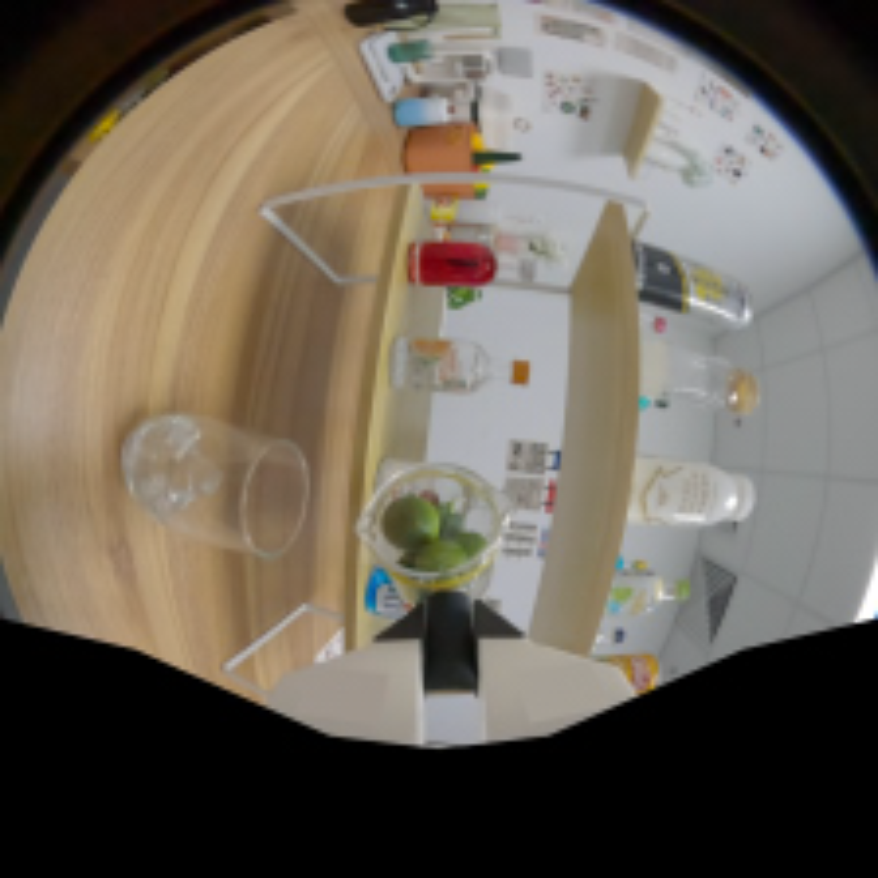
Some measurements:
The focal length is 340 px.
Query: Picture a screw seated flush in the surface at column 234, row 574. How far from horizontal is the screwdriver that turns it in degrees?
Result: 90°
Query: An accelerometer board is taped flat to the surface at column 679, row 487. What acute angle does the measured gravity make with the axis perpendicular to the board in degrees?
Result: 88°
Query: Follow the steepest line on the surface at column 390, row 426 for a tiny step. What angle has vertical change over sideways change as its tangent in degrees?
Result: 2°
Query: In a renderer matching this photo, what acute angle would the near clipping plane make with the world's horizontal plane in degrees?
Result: 81°
